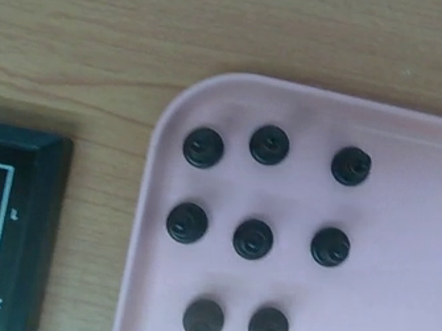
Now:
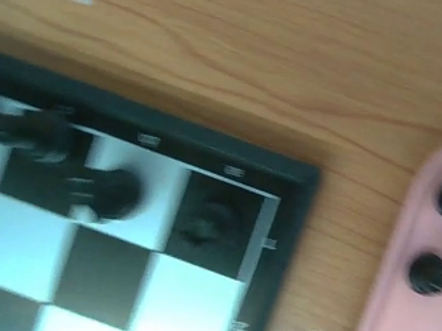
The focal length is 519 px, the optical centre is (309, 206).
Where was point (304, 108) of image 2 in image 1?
[43, 83]
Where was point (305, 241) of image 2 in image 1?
[65, 212]
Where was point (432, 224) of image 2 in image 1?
[182, 174]
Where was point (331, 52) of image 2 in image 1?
[63, 25]
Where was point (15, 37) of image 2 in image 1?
out of view
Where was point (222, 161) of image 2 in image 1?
out of view
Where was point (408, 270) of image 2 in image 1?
[165, 222]
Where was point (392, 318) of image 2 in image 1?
[162, 272]
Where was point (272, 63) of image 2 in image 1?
[4, 43]
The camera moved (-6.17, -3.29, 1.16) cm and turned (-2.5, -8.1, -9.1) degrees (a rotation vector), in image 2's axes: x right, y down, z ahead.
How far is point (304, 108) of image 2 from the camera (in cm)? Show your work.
In image 1: (43, 83)
Lens distortion: small
Corrected for the turn = (43, 83) rotated by (2.5, 8.1, 9.1) degrees = (150, 33)
Shift in x = 150 − 304 = -154 px
Pixels from centre = 150 − 309 = -159 px
Depth = (focal length × move right − pixels from centre × move ahead) / shift = (519 × (-6.17) − (-159) × 1.16) / (-154) = (-3202.23 − (-184.44)) / (-154) = -3017.79 / (-154) = 19.6 cm
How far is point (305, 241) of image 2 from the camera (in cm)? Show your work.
In image 1: (65, 212)
Lens distortion: small
Corrected for the turn = (65, 212) rotated by (2.5, 8.1, 9.1) degrees = (153, 159)
Shift in x = 153 − 305 = -152 px
Pixels from centre = 153 − 309 = -156 px
Depth = (focal length × move right − pixels from centre × move ahead) / shift = (519 × (-6.17) − (-156) × 1.16) / (-152) = (-3202.23 − (-180.96)) / (-152) = -3021.27 / (-152) = 19.9 cm
